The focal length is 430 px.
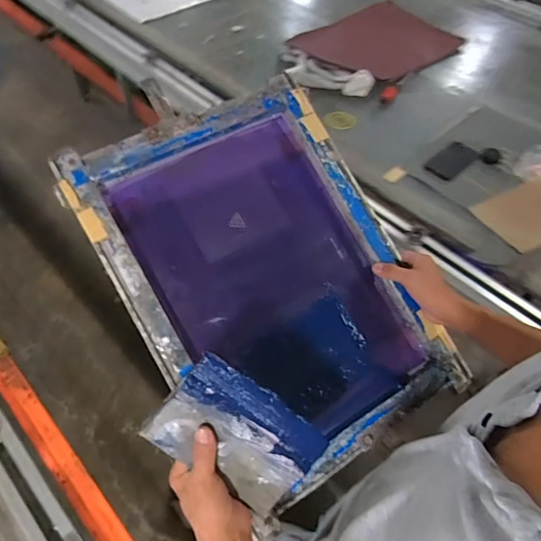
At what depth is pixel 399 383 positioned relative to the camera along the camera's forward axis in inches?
24.69

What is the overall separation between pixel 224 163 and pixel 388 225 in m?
0.441

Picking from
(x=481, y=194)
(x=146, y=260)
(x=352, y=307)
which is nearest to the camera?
(x=146, y=260)

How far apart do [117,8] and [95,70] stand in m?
0.478

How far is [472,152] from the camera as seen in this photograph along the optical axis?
1116 millimetres

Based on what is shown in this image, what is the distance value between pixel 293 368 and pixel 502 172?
2.676 feet

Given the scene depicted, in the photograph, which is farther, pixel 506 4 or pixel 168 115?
pixel 506 4

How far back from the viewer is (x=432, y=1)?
1.617m

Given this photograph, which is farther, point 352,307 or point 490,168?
point 490,168

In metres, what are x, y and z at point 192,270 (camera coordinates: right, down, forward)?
(-0.113, 0.000, 0.620)

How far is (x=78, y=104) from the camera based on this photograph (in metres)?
2.361

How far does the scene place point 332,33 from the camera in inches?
58.05

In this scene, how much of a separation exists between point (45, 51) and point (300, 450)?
2640 millimetres

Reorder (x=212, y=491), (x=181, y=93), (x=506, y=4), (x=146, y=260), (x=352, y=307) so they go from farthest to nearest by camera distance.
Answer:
(x=506, y=4) → (x=181, y=93) → (x=352, y=307) → (x=146, y=260) → (x=212, y=491)

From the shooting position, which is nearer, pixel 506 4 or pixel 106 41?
pixel 106 41

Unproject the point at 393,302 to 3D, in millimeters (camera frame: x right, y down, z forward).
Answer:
(197, 51, 684)

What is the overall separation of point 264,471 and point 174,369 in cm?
17.5

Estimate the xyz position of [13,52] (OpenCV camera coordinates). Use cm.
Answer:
(-136.3, -115.7, 227.8)

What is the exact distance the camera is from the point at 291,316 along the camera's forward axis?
2.113 feet

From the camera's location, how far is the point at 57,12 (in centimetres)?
150.1

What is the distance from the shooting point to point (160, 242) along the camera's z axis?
24.38 inches

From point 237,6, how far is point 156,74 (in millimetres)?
555

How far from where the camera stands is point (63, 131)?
2.239 m
